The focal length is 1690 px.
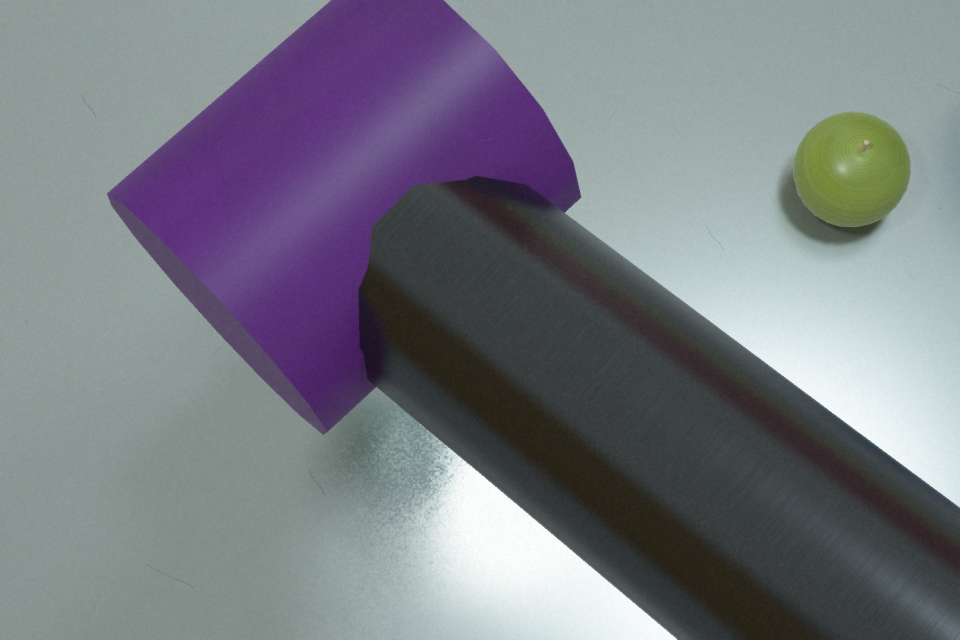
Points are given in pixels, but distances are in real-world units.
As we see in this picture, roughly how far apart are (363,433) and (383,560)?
0.067 metres

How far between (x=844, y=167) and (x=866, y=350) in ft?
0.329

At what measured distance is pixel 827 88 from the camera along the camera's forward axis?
93.3 centimetres

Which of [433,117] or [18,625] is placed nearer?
[433,117]

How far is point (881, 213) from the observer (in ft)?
2.876

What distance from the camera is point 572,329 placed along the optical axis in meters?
0.388

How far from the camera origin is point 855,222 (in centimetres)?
88.0

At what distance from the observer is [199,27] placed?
3.111ft

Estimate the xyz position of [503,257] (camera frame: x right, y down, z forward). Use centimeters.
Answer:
(0.6, -1.5, 39.7)

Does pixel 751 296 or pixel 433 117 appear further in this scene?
pixel 751 296

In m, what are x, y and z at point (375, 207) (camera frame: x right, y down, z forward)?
(-0.025, -0.027, 0.406)

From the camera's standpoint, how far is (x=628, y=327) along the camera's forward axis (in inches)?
15.28

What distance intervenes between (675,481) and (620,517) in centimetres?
1.6

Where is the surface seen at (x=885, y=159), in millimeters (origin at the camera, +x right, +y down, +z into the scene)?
(208, -82, 863)

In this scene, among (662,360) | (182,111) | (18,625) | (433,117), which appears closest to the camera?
(662,360)

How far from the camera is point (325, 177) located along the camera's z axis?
1.324 ft

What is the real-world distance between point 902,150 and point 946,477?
0.171 meters

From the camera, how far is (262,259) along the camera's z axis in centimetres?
39.8

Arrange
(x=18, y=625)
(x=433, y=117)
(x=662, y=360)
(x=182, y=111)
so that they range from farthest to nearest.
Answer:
(x=182, y=111)
(x=18, y=625)
(x=433, y=117)
(x=662, y=360)

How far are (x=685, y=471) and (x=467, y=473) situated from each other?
1.673ft

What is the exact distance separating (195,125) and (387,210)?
0.058 metres

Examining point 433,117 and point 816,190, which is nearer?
point 433,117

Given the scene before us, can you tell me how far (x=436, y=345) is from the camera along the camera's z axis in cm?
39.8
